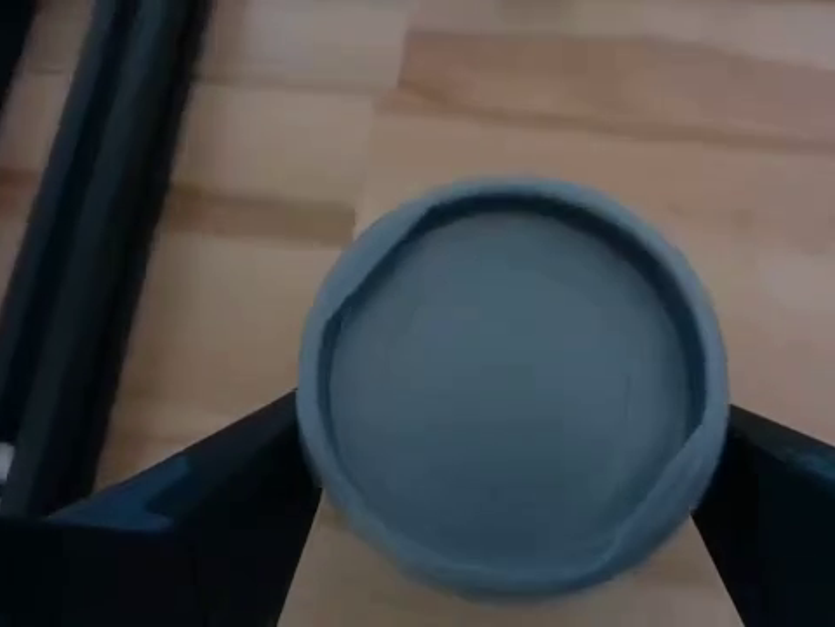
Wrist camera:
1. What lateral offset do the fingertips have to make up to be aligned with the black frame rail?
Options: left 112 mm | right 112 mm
left 112 mm
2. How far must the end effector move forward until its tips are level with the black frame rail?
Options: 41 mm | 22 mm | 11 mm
41 mm
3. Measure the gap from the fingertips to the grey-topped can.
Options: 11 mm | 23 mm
23 mm
